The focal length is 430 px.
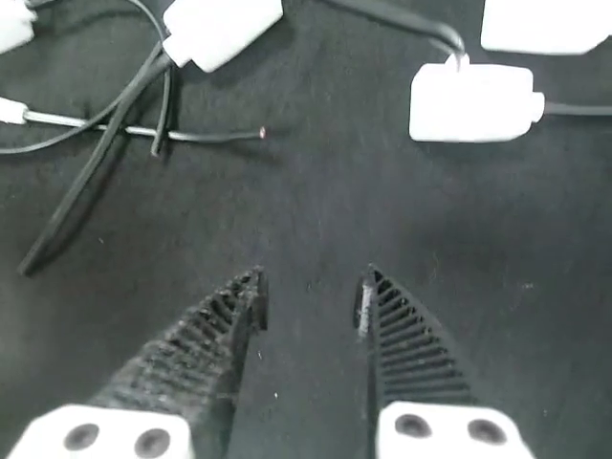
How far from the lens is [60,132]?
0.719ft

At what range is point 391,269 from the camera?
208mm

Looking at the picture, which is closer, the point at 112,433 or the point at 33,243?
the point at 112,433

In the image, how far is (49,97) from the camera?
0.720ft

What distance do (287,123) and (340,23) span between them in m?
0.05

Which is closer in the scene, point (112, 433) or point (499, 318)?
point (112, 433)

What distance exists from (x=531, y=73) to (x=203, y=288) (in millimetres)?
185

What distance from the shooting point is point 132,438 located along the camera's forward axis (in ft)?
0.24

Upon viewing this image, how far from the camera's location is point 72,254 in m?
0.22

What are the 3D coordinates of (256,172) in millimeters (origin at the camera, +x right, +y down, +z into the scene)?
(-21, -24, 212)

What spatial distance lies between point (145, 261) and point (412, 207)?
133 mm

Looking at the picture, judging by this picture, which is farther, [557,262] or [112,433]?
[557,262]

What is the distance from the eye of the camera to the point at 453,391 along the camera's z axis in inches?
3.39

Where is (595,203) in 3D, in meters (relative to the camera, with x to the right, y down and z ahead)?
(0.136, -0.009, 0.200)

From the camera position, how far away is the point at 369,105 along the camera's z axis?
20.8 cm

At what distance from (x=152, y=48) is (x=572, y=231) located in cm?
21.8

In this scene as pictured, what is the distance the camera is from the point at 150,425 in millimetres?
75

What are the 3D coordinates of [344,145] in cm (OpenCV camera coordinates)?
(2.1, -3.7, 20.9)

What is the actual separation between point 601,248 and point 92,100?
0.833 ft

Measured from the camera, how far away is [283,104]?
21.1 cm

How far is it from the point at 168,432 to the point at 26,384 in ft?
0.64
